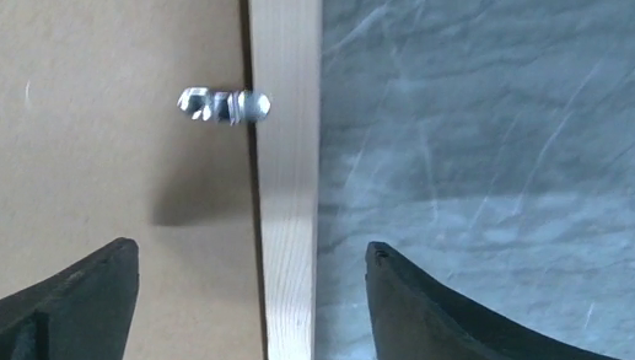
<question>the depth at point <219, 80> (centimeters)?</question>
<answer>about 14.4 centimeters</answer>
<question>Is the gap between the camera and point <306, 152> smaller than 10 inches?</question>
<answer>yes</answer>
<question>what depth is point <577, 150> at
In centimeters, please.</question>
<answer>about 15.5 centimeters</answer>
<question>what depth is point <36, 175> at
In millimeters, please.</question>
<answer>about 164 millimeters</answer>
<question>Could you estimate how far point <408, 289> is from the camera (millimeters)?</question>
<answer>about 106 millimeters</answer>
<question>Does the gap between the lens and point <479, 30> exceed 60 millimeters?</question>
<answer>yes</answer>
